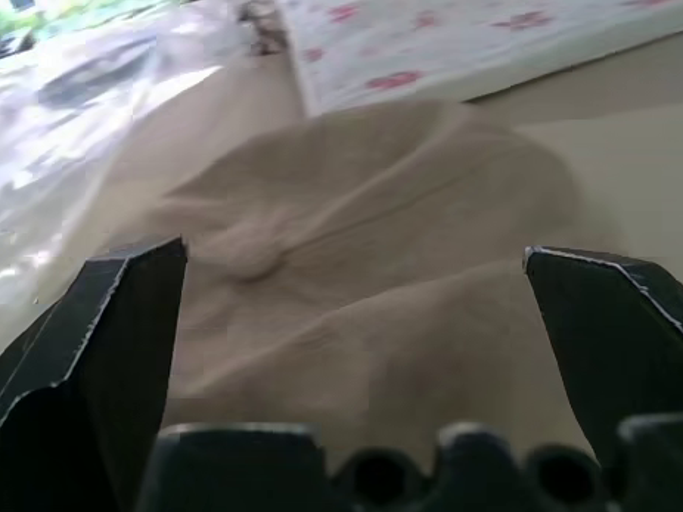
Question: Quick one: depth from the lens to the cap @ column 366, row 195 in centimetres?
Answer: 18.1 cm.

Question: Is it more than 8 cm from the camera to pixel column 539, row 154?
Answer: Yep.

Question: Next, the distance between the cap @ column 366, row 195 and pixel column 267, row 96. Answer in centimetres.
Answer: 18.7 cm.

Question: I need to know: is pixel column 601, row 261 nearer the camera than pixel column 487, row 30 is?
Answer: Yep.

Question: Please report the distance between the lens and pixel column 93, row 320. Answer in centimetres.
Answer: 6.5 cm.

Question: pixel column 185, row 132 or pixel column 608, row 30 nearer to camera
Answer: Pixel column 608, row 30.

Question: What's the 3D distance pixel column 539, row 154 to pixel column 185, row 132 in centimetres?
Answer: 22.7 cm.

